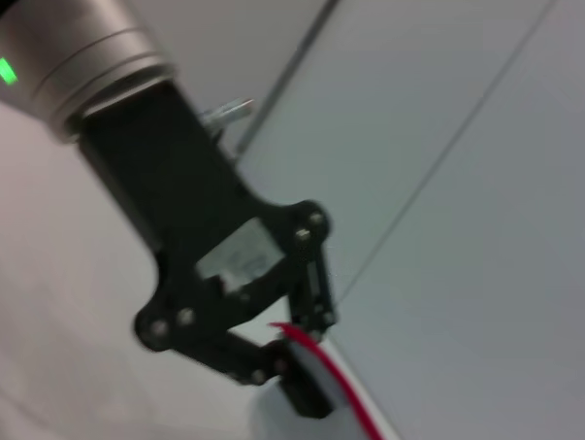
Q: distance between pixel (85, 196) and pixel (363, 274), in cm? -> 26.8cm
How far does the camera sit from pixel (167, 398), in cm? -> 33.1cm
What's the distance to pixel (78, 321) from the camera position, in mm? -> 345mm
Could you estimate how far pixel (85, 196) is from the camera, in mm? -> 494mm
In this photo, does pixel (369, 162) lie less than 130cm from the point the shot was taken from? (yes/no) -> yes
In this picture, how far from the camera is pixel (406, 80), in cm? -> 60.3cm
